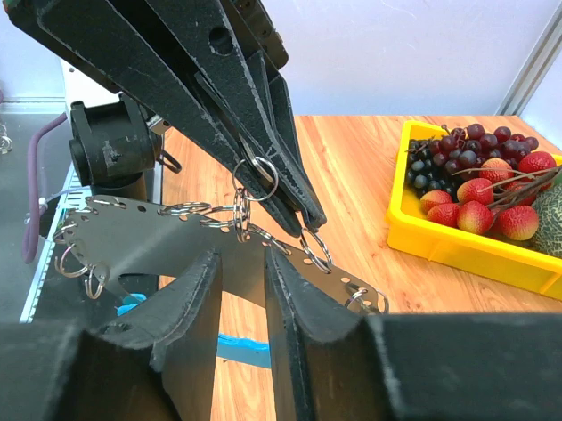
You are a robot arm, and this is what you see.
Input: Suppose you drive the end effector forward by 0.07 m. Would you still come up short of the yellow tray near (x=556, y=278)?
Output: Yes
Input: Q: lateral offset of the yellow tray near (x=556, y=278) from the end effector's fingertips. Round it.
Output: Right by 0.34 m
